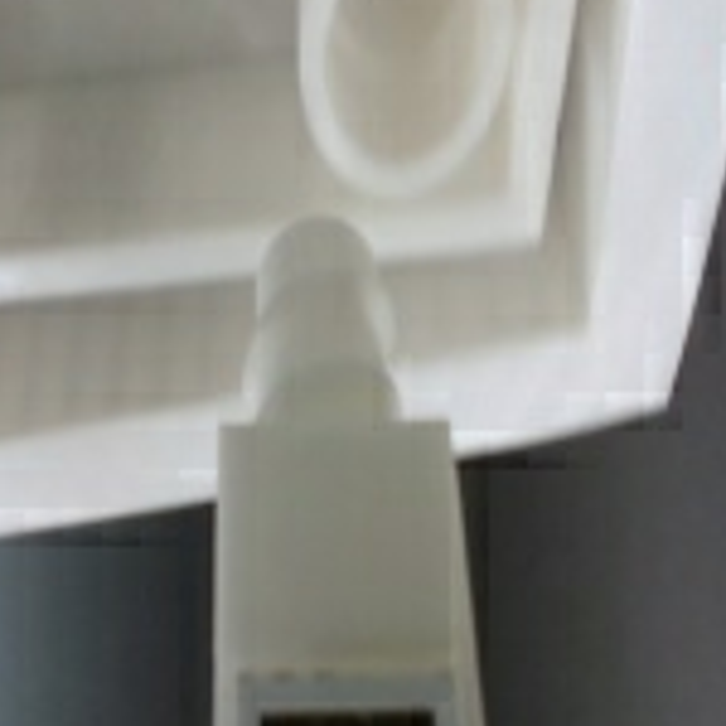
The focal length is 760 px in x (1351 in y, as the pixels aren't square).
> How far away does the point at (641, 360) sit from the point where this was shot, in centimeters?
16.5 cm.
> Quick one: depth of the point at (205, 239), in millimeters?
145 mm.
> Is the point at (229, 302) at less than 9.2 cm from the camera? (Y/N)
N.
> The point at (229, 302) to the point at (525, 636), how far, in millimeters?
161 mm.
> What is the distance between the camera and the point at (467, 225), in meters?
0.144 m.
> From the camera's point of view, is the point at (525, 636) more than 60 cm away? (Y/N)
N.
